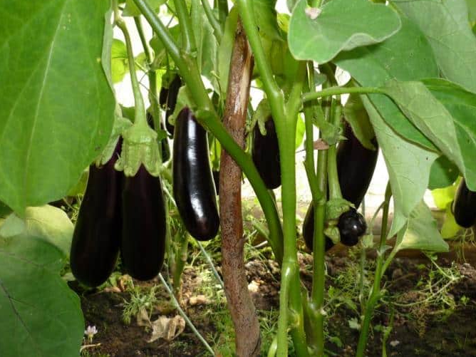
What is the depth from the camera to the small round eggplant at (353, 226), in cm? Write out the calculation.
Edge pixels: (351, 207), (351, 246)
Real size parallel to the image plane ~ 4.4 cm
Size in pixels = 246 - 207 = 39 px
Focal length ~ 530 px
Depth = focal length * real size / size in pixels = 530 * 4.4 / 39 = 59.8 cm
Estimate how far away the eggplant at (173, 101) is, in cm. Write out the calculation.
Edge pixels: (178, 74), (167, 132)
Real size parallel to the image plane ~ 8.7 cm
Size in pixels = sqrt((178 - 167)**2 + (132 - 74)**2) = 59 px
Depth = focal length * real size / size in pixels = 530 * 8.7 / 59 = 78.2 cm
